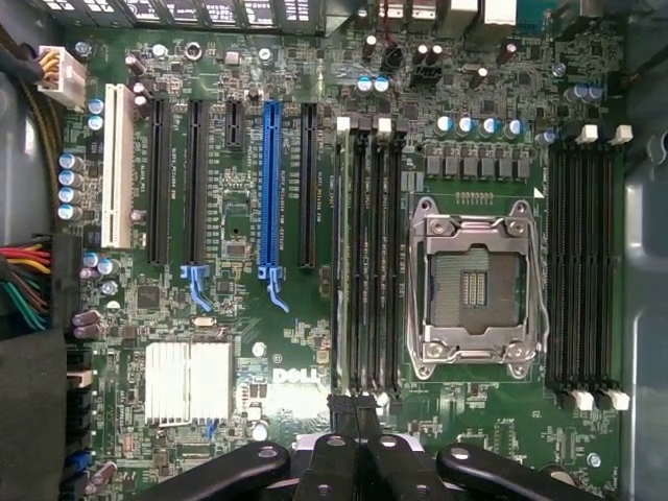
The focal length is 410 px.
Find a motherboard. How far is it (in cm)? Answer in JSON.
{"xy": [349, 213], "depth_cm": 23.3}
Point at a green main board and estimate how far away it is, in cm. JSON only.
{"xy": [474, 404], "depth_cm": 23.7}
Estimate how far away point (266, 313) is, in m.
0.23
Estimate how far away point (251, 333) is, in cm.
23.1
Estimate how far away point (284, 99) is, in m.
0.23
